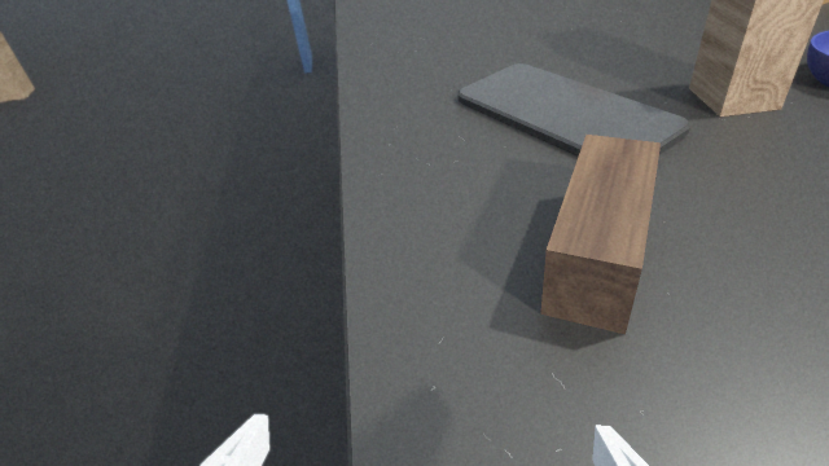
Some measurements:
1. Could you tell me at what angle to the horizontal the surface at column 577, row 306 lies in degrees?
90
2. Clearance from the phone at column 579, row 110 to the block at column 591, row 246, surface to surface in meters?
0.027
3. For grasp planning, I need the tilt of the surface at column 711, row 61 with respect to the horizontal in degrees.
90
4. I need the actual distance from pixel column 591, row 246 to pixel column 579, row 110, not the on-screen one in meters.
0.184
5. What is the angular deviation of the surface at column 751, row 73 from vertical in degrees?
0
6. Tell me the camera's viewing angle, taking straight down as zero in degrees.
50
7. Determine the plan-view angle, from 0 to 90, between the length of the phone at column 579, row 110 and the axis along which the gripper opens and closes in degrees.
49
